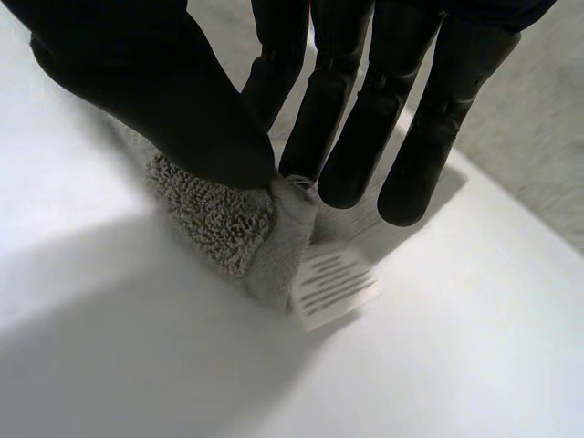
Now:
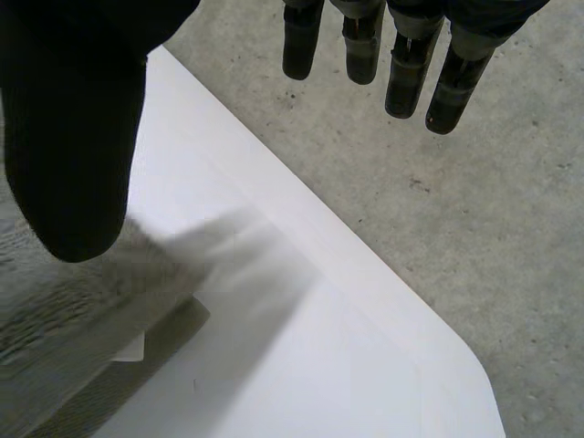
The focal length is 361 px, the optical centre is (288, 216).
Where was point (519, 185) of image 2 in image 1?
out of view
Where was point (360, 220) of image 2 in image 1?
[521, 187]
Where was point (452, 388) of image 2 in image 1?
out of view
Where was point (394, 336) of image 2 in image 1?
[575, 281]
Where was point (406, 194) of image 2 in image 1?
[573, 160]
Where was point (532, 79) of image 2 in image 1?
out of view
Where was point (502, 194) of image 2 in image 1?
out of view
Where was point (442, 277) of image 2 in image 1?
out of view
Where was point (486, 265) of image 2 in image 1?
out of view
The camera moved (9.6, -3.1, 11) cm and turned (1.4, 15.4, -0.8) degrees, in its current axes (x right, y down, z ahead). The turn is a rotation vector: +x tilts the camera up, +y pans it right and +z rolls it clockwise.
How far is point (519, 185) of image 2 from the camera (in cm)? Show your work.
Same point in image 1: out of view, so can't triangulate
Depth ≈ 43.1 cm
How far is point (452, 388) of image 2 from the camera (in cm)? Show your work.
Same point in image 1: out of view, so can't triangulate
Depth ≈ 35.7 cm
